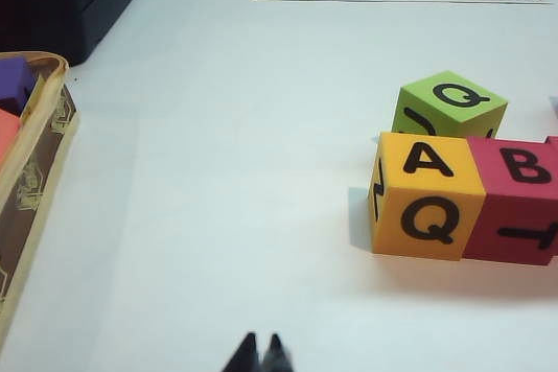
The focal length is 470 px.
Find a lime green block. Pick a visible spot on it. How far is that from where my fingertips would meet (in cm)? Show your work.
Where the fingertips would meet: pixel (261, 352), depth ≈ 9.5 cm
Lime green block: pixel (443, 103), depth ≈ 30.7 cm
Ahead = object depth − fingertip depth = 30.7 − 9.5 = 21.2 cm
Right of the fingertips ≈ 9.7 cm
Down from the fingertips ≈ -7.6 cm
Total distance = √(ahead² + right² + down²) = √(21.2² + 9.7² + (-7.6)²) = 24.5 cm
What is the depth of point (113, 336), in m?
0.221
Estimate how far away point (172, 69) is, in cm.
42.2
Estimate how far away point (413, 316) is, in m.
0.239
